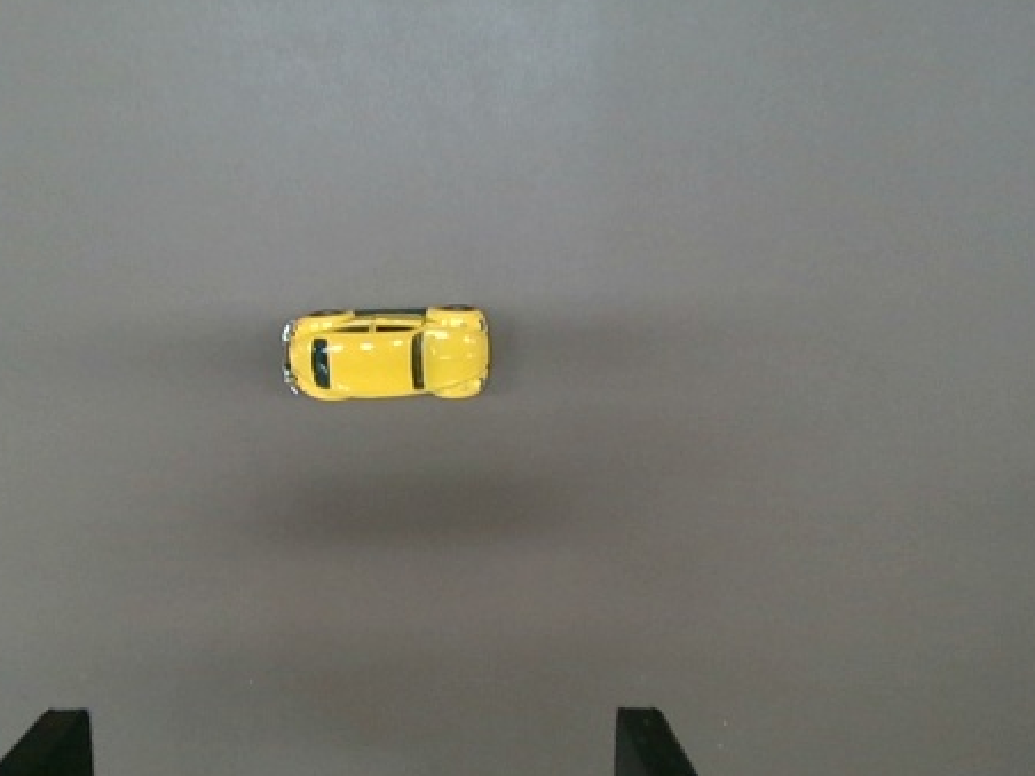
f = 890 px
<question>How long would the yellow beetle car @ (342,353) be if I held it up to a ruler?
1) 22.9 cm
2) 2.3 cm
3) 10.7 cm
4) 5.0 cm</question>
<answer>3</answer>
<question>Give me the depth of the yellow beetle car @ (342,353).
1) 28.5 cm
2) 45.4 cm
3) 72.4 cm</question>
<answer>2</answer>
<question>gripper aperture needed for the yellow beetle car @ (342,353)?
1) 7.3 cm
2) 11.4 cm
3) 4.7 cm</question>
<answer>3</answer>
